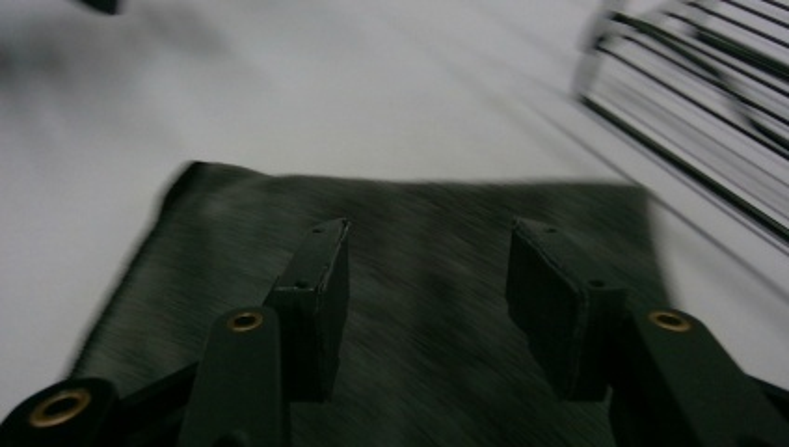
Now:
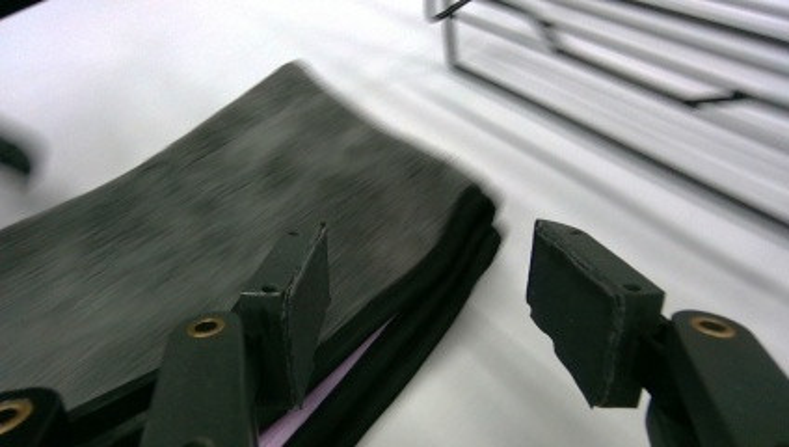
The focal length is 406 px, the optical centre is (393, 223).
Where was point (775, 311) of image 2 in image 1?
out of view
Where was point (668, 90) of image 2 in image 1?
out of view
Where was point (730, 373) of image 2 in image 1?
on the gripper
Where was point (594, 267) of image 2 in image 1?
on the gripper
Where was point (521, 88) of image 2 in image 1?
[649, 136]
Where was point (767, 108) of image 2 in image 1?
out of view
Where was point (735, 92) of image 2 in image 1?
out of view
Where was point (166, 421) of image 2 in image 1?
on the gripper
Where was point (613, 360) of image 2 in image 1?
on the gripper
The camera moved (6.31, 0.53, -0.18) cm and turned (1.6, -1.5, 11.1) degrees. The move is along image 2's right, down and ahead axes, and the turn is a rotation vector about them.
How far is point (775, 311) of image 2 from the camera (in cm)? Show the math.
In image 1: out of view, so can't triangulate
Depth ≈ 13.4 cm
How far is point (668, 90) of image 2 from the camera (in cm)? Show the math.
In image 1: out of view, so can't triangulate
Depth ≈ 19.7 cm
